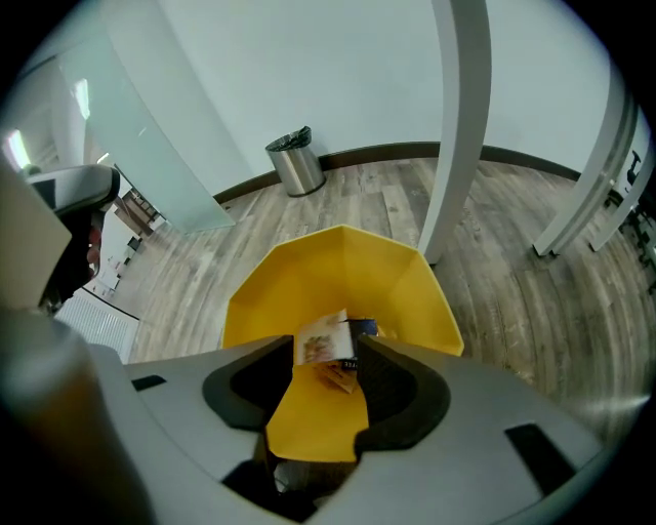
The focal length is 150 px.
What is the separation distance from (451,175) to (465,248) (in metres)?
0.34

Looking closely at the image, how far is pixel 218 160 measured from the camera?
88.7 centimetres

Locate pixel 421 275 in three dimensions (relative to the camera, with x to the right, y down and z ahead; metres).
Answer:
(0.090, 0.015, 0.132)

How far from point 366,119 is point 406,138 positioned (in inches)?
9.98

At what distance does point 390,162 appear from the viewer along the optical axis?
0.80m

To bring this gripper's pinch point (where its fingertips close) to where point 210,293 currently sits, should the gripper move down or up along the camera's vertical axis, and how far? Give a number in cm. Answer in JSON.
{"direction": "down", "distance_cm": 10.7}

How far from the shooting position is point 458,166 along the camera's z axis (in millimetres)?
177

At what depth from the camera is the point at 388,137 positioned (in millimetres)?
710

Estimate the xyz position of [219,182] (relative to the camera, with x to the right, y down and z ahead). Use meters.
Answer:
(-0.864, -0.628, 1.038)

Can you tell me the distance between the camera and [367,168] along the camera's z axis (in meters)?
0.81

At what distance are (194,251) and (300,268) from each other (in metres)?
1.10

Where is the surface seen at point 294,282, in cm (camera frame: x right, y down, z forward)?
(-4.7, 3.5, 22.6)

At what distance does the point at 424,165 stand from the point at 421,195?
310mm

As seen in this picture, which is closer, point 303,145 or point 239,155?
point 303,145

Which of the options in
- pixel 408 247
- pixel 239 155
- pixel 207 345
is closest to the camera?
pixel 408 247

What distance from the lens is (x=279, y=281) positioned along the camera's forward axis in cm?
21.1

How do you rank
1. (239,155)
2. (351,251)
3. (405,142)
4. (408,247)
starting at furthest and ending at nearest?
(239,155)
(405,142)
(351,251)
(408,247)

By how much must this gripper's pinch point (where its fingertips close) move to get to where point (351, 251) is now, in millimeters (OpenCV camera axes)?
(39, -62, 90)

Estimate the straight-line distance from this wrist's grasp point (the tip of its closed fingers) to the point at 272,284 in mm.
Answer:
120

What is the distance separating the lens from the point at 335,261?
21.6 cm

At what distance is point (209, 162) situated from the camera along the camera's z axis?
2.942ft

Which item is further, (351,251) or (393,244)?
(351,251)

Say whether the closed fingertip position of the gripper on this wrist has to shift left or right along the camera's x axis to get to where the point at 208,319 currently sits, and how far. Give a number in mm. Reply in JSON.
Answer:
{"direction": "left", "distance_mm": 481}

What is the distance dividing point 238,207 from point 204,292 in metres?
0.67

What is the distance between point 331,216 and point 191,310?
80.1 cm

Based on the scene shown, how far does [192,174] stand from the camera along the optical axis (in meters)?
0.60

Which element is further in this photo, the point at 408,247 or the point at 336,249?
the point at 336,249
